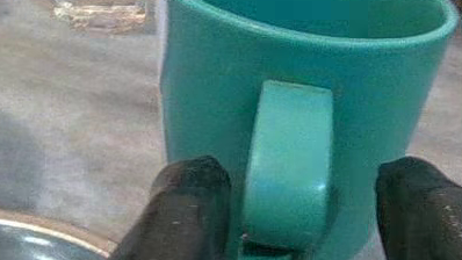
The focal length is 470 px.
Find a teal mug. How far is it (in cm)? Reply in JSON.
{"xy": [302, 55], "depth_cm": 9.7}
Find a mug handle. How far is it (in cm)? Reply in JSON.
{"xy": [289, 165], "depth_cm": 8.8}
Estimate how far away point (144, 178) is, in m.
0.19
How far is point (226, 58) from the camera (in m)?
0.10
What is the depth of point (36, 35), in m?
0.28
